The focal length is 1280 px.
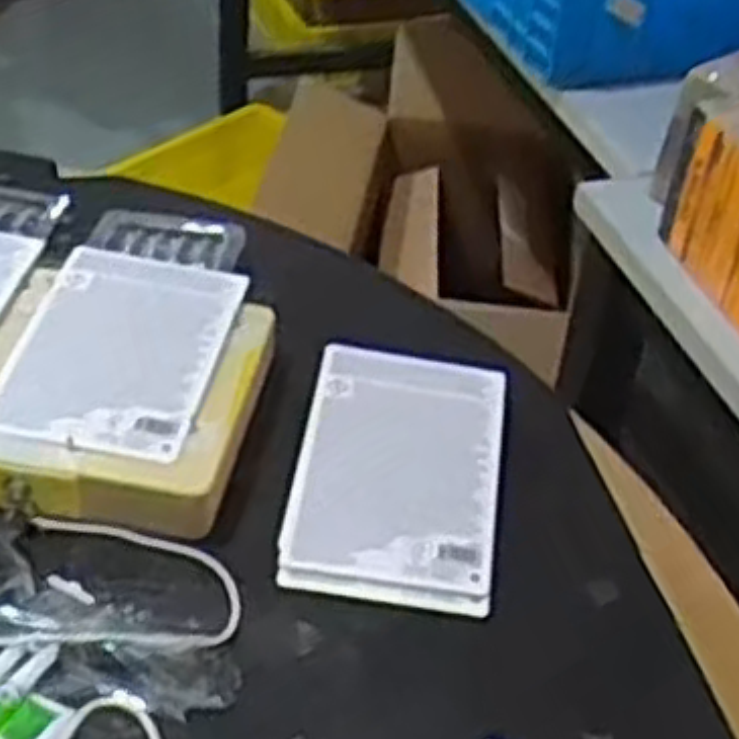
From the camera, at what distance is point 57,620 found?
66.2 cm

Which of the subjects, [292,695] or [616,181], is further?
[616,181]

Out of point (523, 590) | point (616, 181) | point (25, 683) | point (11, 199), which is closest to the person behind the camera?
point (25, 683)

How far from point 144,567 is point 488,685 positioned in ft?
0.633

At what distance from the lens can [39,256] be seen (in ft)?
2.741

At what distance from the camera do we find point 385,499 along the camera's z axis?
740 millimetres

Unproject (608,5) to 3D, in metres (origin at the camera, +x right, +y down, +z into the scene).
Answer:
(0.210, -0.321, 1.109)

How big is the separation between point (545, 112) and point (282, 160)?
0.602m

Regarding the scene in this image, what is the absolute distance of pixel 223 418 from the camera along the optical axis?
0.732 m

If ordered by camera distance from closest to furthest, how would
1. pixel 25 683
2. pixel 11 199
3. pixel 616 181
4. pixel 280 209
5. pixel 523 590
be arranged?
pixel 25 683 → pixel 523 590 → pixel 11 199 → pixel 616 181 → pixel 280 209

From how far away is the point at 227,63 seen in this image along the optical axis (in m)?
2.568

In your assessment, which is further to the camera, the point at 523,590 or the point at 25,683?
the point at 523,590

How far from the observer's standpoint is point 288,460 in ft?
2.476

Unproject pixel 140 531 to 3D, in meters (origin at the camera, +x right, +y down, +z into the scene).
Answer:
(-0.124, 0.088, 0.707)

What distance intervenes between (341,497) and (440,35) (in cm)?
115.4

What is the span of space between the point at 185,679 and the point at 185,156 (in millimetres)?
1714

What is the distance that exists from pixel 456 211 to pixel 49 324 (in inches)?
42.81

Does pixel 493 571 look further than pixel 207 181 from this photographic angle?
No

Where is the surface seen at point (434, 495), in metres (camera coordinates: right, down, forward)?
(0.038, 0.072, 0.744)

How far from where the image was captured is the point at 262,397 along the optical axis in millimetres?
792

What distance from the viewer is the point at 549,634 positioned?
683 mm

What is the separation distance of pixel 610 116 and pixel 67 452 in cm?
58.6

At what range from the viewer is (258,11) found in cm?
258.7
